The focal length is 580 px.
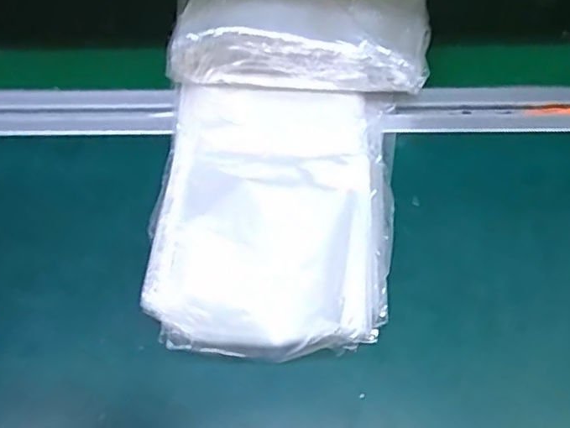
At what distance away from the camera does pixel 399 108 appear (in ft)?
1.343

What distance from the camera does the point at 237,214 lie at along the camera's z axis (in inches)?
14.55

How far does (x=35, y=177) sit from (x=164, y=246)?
12.6cm

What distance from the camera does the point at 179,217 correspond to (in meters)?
0.369

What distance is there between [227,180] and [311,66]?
0.313ft

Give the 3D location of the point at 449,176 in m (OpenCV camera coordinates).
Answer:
(0.111, -0.025, 0.384)

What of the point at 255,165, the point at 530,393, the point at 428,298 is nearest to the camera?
the point at 530,393

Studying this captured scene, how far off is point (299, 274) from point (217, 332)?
0.059m

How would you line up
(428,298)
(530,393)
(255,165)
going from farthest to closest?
(255,165) > (428,298) > (530,393)

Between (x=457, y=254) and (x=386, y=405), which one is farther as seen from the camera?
(x=457, y=254)

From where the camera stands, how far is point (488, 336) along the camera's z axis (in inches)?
12.74

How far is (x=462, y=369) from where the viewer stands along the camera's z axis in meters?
0.316

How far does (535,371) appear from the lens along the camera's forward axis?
30.9cm

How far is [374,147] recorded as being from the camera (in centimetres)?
38.9

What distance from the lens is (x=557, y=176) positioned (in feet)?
1.238

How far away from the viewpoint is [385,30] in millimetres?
388

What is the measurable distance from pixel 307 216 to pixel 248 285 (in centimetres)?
5.7

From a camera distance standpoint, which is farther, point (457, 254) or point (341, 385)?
point (457, 254)

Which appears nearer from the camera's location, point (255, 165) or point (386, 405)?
point (386, 405)

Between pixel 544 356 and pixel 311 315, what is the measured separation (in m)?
0.136

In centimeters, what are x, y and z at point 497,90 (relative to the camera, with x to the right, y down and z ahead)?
(15.9, -9.2, 42.6)

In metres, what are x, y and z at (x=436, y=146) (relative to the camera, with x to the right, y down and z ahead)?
(0.106, -0.047, 0.397)

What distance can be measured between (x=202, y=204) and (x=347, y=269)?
102 mm
